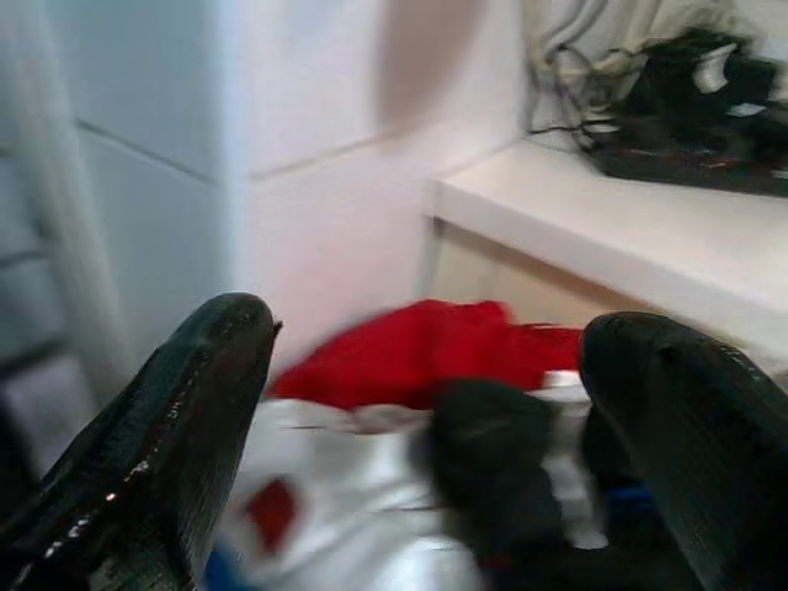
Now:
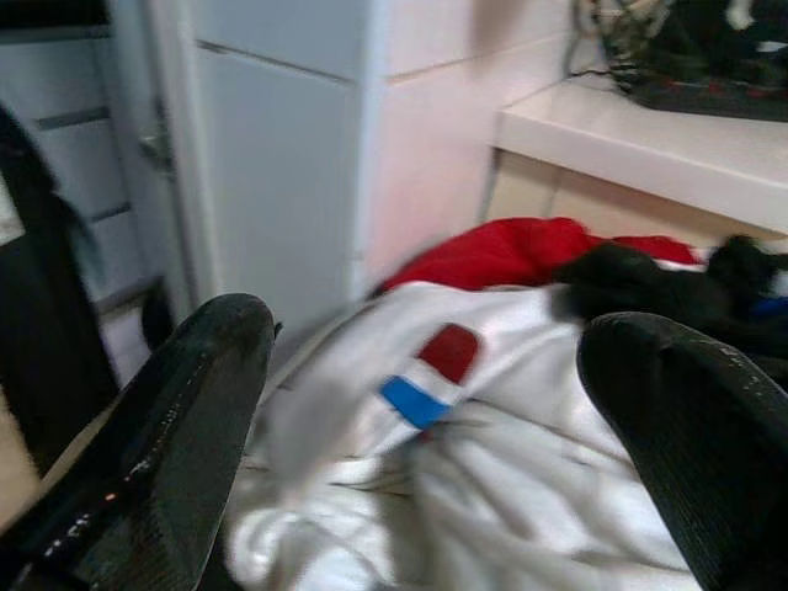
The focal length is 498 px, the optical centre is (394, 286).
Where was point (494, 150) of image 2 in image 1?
[434, 219]
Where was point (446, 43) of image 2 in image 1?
[341, 131]
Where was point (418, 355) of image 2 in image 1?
[248, 508]
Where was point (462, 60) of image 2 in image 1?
[364, 143]
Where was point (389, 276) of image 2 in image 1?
[292, 365]
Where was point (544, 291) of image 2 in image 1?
[404, 434]
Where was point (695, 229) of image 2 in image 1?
hidden
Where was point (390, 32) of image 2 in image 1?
[248, 134]
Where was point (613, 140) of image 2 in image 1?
[552, 220]
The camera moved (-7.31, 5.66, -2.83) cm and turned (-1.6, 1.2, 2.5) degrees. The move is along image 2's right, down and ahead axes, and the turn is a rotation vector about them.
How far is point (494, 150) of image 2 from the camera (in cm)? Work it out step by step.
In image 1: (434, 219)
Lens distortion: small
Without the rotation = (434, 219) rotated by (1.6, -1.2, -2.5) degrees = (420, 203)
Shift in x = 420 − 494 = -74 px
Pixels from centre = 420 − 394 = 26 px
Depth = (focal length × move right − pixels from centre × move ahead) / shift = (498 × (-7.31) − 26 × (-2.83)) / (-74) = (-3640.38 − (-73.58)) / (-74) = -3566.8 / (-74) = 48.2 cm
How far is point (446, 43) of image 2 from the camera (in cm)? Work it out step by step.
In image 1: (341, 131)
Lens distortion: small
Without the rotation = (341, 131) rotated by (1.6, -1.2, -2.5) degrees = (323, 118)
Shift in x = 323 − 446 = -123 px
Pixels from centre = 323 − 394 = -71 px
Depth = (focal length × move right − pixels from centre × move ahead) / shift = (498 × (-7.31) − (-71) × (-2.83)) / (-123) = (-3640.38 − 200.93) / (-123) = -3841.31 / (-123) = 31.2 cm
